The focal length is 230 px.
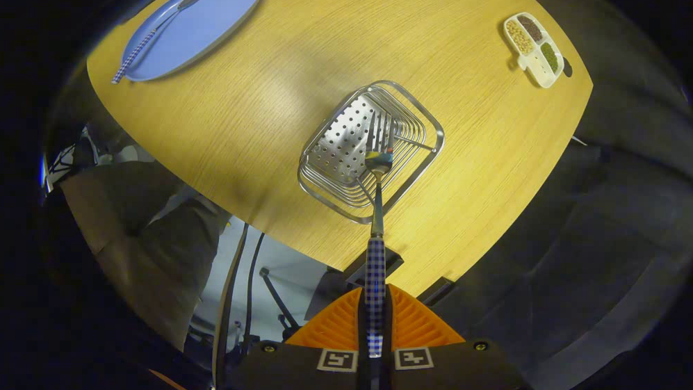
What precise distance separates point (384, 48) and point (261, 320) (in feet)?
4.798

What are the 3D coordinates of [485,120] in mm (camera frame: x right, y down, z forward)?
(184, -118, 251)

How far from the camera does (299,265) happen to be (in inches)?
39.79

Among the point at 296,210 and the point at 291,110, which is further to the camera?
the point at 296,210

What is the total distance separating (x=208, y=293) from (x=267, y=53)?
1321 mm

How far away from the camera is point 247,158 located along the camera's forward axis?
22.8 centimetres

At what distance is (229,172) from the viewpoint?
0.229 metres

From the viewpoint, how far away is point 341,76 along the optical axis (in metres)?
0.211

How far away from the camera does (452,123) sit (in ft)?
0.813

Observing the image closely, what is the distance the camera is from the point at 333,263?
11.77 inches

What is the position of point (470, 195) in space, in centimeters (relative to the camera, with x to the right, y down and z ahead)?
(17.5, 0.0, 29.1)

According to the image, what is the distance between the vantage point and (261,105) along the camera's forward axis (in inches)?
8.26

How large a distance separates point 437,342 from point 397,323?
2.4 centimetres

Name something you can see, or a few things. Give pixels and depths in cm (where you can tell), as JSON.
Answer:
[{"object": "wire cutlery holder", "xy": [340, 142]}, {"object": "wooden table", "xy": [315, 58], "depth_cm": 19.9}, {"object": "blue plate", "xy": [194, 23]}, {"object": "fork", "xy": [377, 218]}]

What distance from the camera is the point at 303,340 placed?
0.253 ft

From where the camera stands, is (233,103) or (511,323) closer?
(233,103)

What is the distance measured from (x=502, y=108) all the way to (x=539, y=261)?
1.738ft

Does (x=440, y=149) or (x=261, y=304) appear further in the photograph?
(x=261, y=304)
